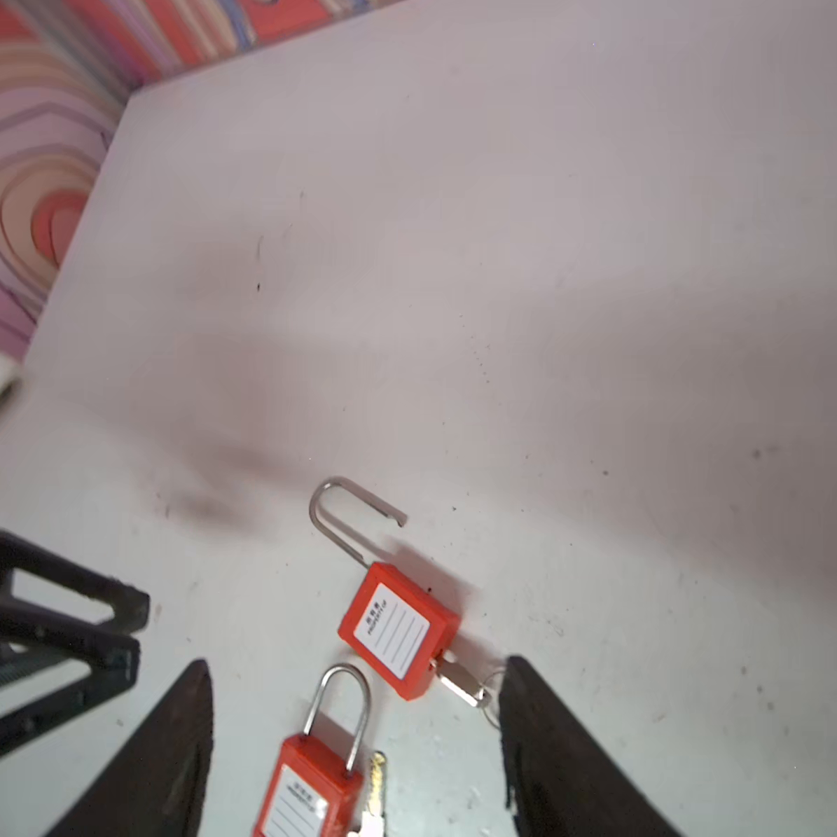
| left/right shift for the key located at (372, 806) | 13 mm to the right |
| the lock located at (316, 786) horizontal side vs hand | left |
| the lock located at (316, 786) up/down offset (gripper frame) | 151 mm down |
| remaining stroke from fingertips to the lock located at (316, 786) | 59 mm |
